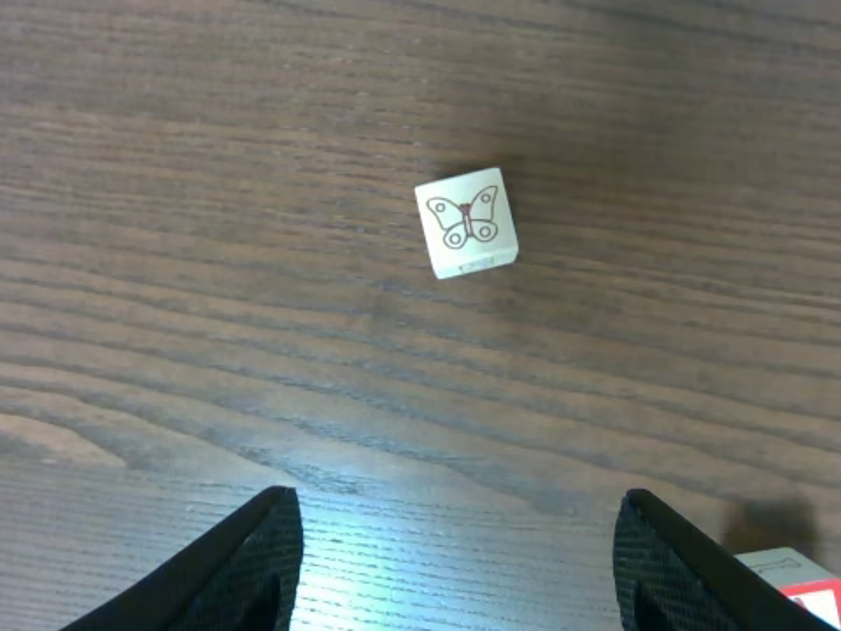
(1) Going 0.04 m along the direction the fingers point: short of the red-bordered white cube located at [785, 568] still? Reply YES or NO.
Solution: YES
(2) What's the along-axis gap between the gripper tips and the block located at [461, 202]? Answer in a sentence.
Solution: That'd be 0.121 m.
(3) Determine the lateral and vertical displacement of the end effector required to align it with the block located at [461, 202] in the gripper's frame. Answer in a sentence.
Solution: Go 0.003 m to the right and 0.022 m up.
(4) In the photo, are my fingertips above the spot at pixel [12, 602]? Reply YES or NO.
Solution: YES.
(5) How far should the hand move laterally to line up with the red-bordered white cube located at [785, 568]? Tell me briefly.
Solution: Looks like 0.116 m to the right.
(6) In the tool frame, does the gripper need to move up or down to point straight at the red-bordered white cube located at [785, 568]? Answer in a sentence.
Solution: Move the gripper down.
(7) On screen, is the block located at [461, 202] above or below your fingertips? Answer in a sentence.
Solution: The block located at [461, 202] appears above the fingertips in the shot.
